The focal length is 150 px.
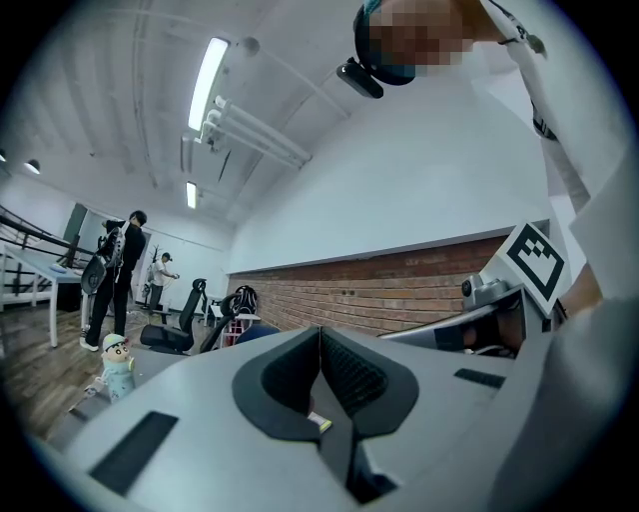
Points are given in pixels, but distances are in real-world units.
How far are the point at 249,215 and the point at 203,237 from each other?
2.019 metres

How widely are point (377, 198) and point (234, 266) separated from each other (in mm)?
3632

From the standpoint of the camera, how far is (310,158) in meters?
1.827

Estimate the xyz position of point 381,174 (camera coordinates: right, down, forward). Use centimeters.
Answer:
(43.6, -54.4, 91.4)

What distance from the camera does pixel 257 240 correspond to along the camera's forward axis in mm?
2508

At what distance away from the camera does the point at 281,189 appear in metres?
2.326

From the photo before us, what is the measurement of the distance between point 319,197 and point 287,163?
938 mm

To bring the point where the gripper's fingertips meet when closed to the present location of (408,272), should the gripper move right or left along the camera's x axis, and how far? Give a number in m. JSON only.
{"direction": "right", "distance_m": 0.509}

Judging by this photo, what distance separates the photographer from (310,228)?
4.516 ft

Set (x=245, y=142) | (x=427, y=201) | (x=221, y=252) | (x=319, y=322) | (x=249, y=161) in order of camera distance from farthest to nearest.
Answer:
(x=221, y=252) → (x=249, y=161) → (x=245, y=142) → (x=319, y=322) → (x=427, y=201)

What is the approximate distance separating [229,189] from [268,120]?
6.820 feet

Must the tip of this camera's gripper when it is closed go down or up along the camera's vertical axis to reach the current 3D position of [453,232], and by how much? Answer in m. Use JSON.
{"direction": "up", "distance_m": 0.151}

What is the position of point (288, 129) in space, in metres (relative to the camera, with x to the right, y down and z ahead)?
(-0.417, -1.755, 1.747)

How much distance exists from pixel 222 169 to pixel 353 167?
7.152 ft

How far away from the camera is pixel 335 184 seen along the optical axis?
1268 mm

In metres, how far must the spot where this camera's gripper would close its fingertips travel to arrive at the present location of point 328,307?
1.097

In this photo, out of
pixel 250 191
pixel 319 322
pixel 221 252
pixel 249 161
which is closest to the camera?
pixel 319 322

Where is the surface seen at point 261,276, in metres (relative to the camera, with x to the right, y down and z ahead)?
(-0.912, 0.355, 2.332)

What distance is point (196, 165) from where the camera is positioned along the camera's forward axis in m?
1.868

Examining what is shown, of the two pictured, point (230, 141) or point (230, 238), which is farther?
point (230, 238)

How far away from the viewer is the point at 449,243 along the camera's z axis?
1.949 ft

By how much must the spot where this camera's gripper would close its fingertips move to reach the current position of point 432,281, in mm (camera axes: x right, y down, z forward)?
(591, 88, 561)

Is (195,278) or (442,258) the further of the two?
(195,278)

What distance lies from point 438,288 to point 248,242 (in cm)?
313.7

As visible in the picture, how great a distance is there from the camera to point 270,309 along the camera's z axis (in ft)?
6.043

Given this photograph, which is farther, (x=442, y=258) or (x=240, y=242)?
(x=240, y=242)

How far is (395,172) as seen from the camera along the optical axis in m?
0.835
